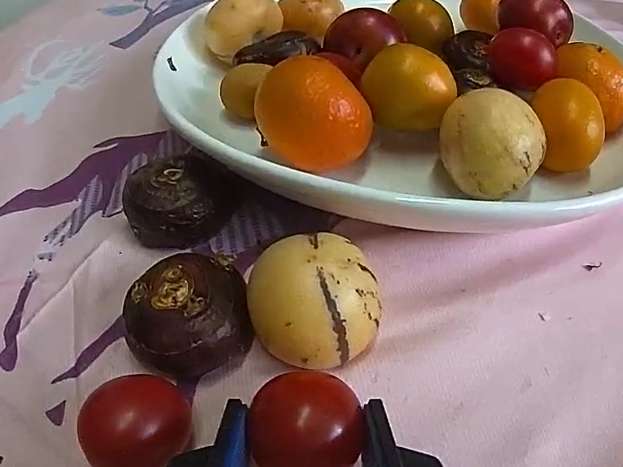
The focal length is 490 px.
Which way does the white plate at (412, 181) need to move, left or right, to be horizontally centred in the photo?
Left.
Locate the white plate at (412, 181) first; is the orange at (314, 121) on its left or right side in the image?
Left.
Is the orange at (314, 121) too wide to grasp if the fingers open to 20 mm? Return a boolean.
True
